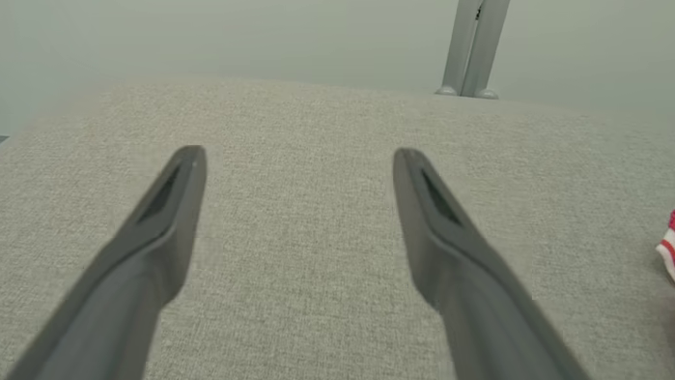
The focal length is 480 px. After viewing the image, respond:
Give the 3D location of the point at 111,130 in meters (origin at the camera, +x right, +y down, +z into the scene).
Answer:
(-0.189, -0.050, 0.375)

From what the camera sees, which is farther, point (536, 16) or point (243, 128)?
point (536, 16)

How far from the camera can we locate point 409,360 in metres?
0.23

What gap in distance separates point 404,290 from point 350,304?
1.20 inches

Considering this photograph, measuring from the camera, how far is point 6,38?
0.75 metres

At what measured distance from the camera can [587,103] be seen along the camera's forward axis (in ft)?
2.63

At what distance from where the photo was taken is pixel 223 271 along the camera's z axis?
25.9 cm

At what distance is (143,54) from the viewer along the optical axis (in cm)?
76.8

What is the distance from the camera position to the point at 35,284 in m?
0.24

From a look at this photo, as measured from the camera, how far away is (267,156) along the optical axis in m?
0.35

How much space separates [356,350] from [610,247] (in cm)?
17.0

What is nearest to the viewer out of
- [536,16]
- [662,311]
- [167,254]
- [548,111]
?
[167,254]

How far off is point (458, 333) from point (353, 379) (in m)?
0.15

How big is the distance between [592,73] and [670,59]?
4.50 inches

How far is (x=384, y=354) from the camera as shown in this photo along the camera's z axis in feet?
0.76

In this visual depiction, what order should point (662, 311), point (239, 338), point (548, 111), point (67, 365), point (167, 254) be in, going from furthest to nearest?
1. point (548, 111)
2. point (662, 311)
3. point (239, 338)
4. point (167, 254)
5. point (67, 365)

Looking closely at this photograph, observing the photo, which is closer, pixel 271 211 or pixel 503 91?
pixel 271 211

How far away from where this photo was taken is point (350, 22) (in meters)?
0.73

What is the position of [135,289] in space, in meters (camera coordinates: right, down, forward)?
(-0.032, 0.016, 0.073)

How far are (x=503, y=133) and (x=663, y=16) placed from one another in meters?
0.52

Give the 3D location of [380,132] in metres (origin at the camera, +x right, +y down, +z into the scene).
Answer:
(0.036, -0.047, 0.385)

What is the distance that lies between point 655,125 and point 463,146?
20.5 centimetres

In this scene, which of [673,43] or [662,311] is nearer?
[662,311]
